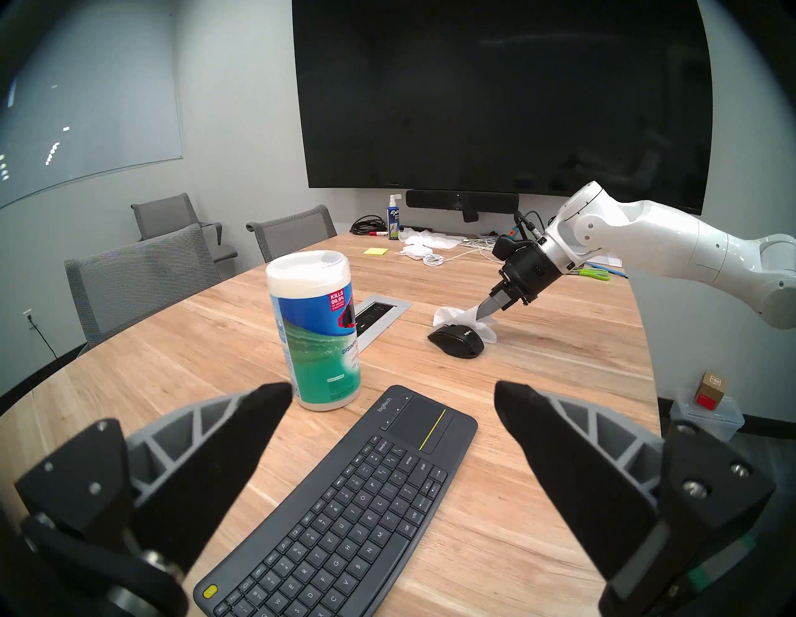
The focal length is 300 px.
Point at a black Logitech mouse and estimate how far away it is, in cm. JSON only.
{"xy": [460, 341], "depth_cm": 52.4}
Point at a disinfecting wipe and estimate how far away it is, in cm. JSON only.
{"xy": [311, 281], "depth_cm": 34.6}
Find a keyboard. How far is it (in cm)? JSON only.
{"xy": [327, 555], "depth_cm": 24.6}
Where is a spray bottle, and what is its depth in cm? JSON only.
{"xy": [393, 228], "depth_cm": 130.1}
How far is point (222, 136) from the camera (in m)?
1.87
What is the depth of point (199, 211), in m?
2.34
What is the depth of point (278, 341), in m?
0.61
